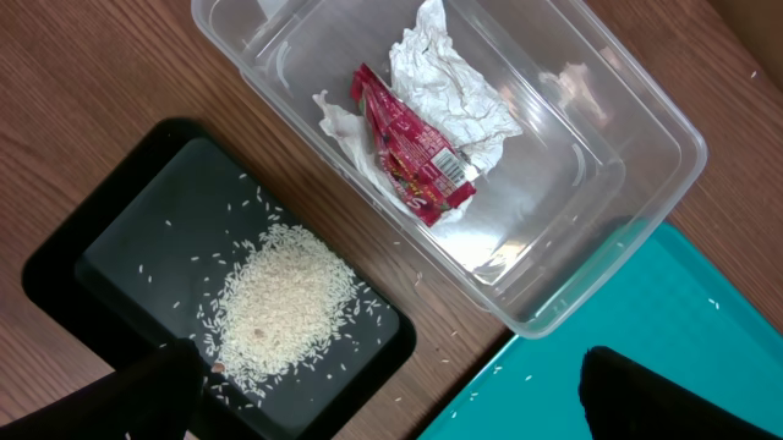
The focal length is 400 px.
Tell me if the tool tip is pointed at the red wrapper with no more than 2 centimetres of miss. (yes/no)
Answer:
No
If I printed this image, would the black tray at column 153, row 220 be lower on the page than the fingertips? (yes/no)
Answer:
No.
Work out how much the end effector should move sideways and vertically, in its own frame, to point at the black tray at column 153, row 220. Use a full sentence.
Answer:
It's 20.6 centimetres left and 7.7 centimetres down in the gripper's frame.
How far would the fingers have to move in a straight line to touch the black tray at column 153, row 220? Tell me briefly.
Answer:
Something like 32.1 centimetres.
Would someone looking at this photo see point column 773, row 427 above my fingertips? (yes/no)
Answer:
No.
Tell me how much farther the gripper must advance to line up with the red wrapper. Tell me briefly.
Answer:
Around 23.2 centimetres to go.
